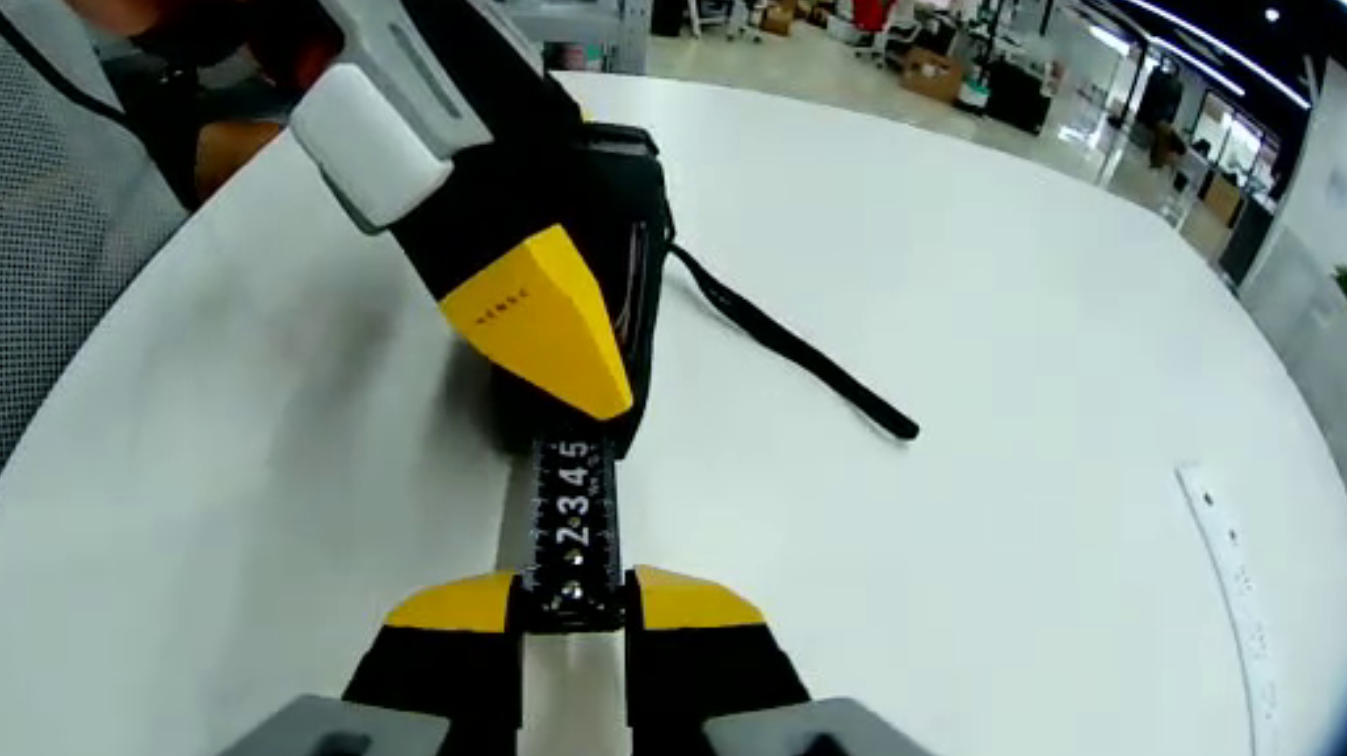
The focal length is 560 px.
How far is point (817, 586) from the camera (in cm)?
14.7
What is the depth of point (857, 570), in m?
0.15
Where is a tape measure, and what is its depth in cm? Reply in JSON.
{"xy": [576, 573], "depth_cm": 11.6}
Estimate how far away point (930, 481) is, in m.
0.18
